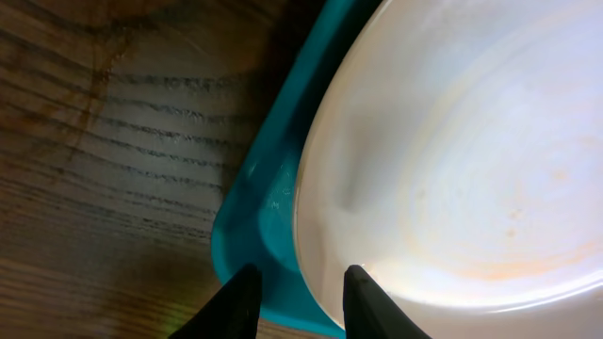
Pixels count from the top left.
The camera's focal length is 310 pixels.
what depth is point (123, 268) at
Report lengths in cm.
11.9

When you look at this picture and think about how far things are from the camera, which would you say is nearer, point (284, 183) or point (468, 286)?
point (284, 183)

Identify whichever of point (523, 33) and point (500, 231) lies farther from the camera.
point (500, 231)

